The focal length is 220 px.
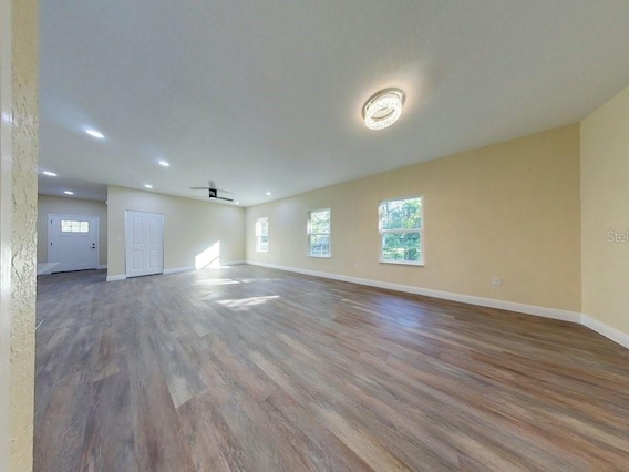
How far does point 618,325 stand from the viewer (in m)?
2.18

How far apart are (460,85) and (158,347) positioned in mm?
3753

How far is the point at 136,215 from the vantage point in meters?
5.95

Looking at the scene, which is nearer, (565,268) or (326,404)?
(326,404)

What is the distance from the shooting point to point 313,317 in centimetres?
295

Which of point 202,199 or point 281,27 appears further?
point 202,199

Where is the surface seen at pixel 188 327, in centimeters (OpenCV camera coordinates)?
(-148, 108, 264)

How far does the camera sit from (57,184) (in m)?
5.60

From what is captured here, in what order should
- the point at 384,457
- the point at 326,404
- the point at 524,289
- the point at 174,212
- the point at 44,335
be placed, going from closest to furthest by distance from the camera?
the point at 384,457 → the point at 326,404 → the point at 44,335 → the point at 524,289 → the point at 174,212

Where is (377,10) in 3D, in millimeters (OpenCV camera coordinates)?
(401, -1431, 1395)

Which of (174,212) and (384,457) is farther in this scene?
(174,212)

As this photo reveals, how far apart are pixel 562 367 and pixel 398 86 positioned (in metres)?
2.78

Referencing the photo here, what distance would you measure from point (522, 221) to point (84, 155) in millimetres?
6692

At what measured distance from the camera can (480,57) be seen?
1.68m

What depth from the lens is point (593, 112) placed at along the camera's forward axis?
244cm

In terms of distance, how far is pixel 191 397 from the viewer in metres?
1.52

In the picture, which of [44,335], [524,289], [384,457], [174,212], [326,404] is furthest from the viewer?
[174,212]

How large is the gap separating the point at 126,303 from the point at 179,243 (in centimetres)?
334

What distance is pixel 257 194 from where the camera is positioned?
636 centimetres

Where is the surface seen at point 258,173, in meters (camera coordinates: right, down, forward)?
(-1.11, -1.25, 4.43)

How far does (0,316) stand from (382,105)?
8.38ft

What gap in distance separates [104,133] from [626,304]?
6078 millimetres

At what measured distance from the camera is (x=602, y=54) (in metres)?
1.68
